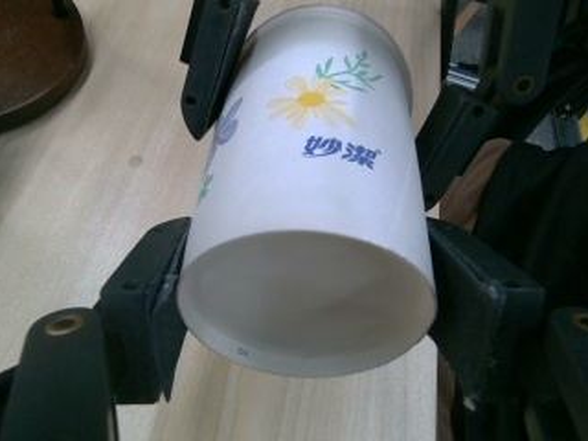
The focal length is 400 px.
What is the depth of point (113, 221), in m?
0.168
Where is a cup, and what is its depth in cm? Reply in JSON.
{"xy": [305, 285], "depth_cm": 6.8}
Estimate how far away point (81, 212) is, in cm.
16.7
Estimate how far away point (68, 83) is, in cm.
18.7
